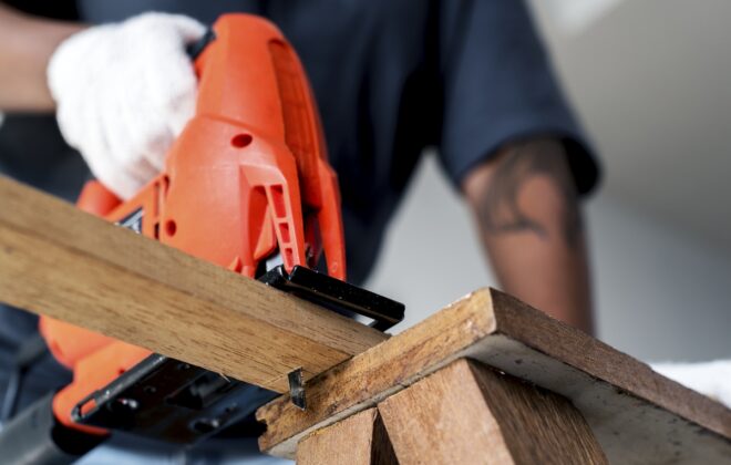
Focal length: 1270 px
depth reading for the white work glove near [125, 95] - 25.8 inches
the black plastic tool part near [208, 392] range from camera - 23.8 inches
estimated width of the white work glove near [125, 95] - 3.6 inches
the orange plastic housing near [223, 187] depth estimate - 23.2 inches
